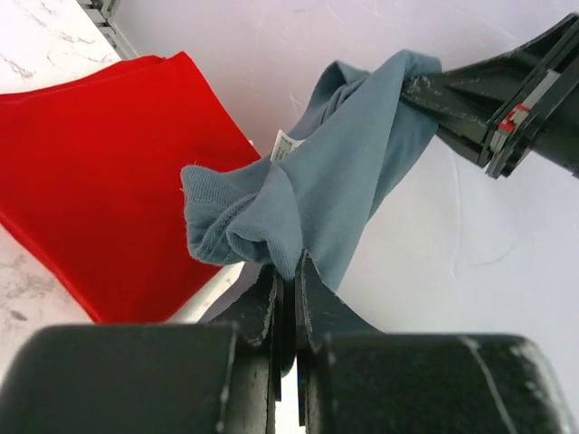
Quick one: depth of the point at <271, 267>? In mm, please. 124 millimetres
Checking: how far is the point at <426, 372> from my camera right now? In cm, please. 3.2 centimetres
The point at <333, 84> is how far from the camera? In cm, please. 28.4 centimetres
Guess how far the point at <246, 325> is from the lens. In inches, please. 3.1 inches
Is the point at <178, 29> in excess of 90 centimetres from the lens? nope
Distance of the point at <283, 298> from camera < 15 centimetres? yep
